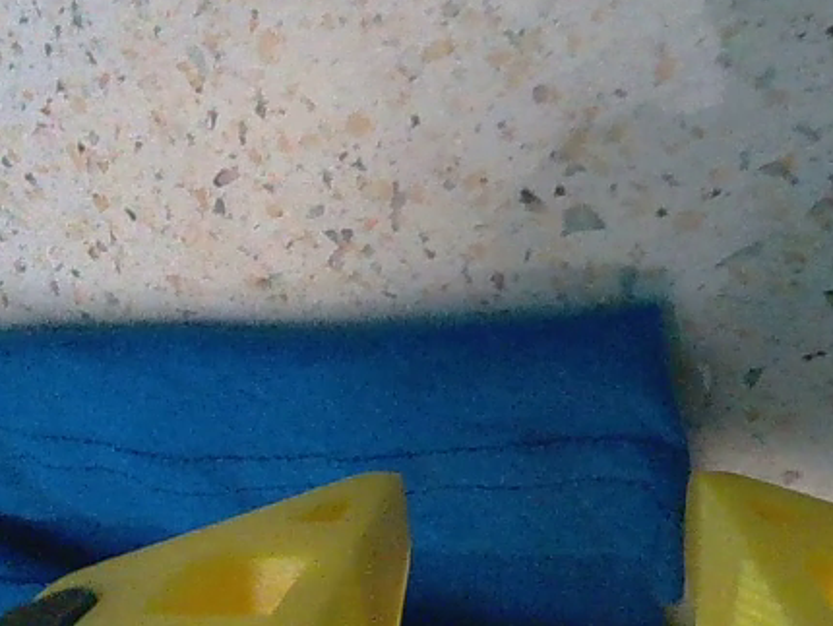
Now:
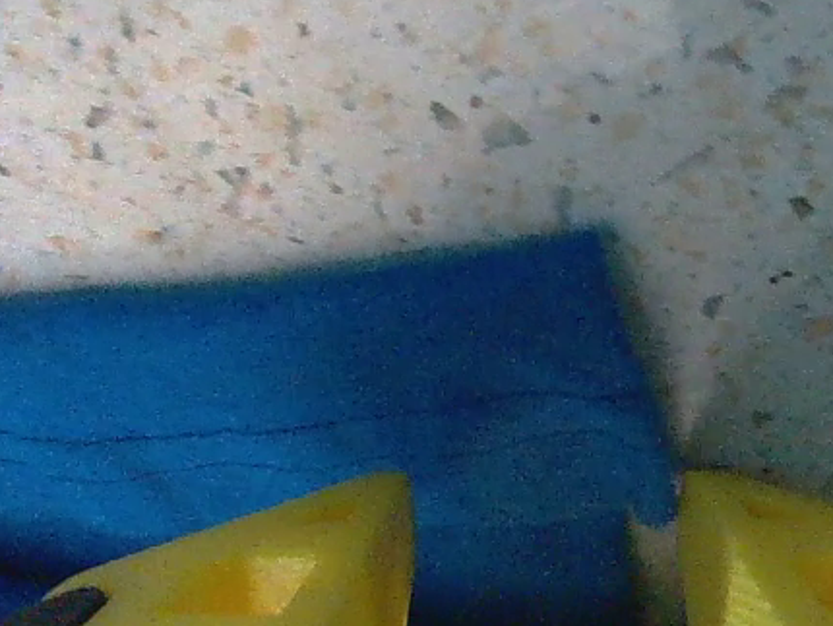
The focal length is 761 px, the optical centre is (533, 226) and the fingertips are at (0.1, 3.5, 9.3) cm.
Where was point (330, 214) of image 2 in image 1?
[422, 274]
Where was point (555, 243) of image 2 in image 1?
[619, 312]
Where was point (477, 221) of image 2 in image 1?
[553, 290]
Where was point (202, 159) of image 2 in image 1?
[313, 220]
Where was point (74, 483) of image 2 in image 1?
[167, 494]
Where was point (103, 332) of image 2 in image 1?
[206, 362]
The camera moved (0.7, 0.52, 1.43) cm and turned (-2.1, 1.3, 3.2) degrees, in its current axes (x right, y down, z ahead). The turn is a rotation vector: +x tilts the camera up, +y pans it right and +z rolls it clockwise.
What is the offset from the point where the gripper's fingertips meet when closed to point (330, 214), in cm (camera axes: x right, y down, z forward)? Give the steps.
In image 1: (422, 274)
Lens distortion: small
Without the rotation = (422, 274) rotated by (2.1, -1.3, -3.2) degrees = (407, 253)
Shift in x = 407 - 330 = 77 px
Pixels from centre = 407 - 533 = -126 px
Depth = (focal length * move right - pixels from centre * move ahead) / shift = (761 * 0.7 - (-126) * 1.43) / 77 = (532.7 - (-180.18)) / 77 = 712.88 / 77 = 9.3 cm
Right of the camera = (x - centre x) * depth / focal length = (330 - 533) * 9.3 / 761 = -2.5 cm
Down from the camera = (y - centre y) * depth / focal length = (214 - 226) * 9.3 / 761 = -0.1 cm
Offset = (right, down, depth) - fingertips = (-2.5, -0.1, 9.3) - (0.1, 3.5, 9.3) = (-2.6, -3.6, 0.0) cm
Between the fingers? no
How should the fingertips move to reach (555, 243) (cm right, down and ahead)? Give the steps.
In image 1: (619, 312)
Lens distortion: small
Without the rotation = (619, 312) rotated by (2.1, -1.3, -3.2) degrees = (605, 279)
Shift in x = 605 - 555 = 50 px
Pixels from centre = 605 - 533 = 72 px
Depth = (focal length * move right - pixels from centre * move ahead) / shift = (761 * 0.7 - 72 * 1.43) / 50 = (532.7 - 102.96) / 50 = 429.74 / 50 = 8.6 cm
Right of the camera = (x - centre x) * depth / focal length = (555 - 533) * 8.6 / 761 = 0.2 cm
Down from the camera = (y - centre y) * depth / focal length = (243 - 226) * 8.6 / 761 = 0.2 cm
Offset = (right, down, depth) - fingertips = (0.2, 0.2, 8.6) - (0.1, 3.5, 9.3) = (0.1, -3.3, -0.7) cm
Between the fingers? no
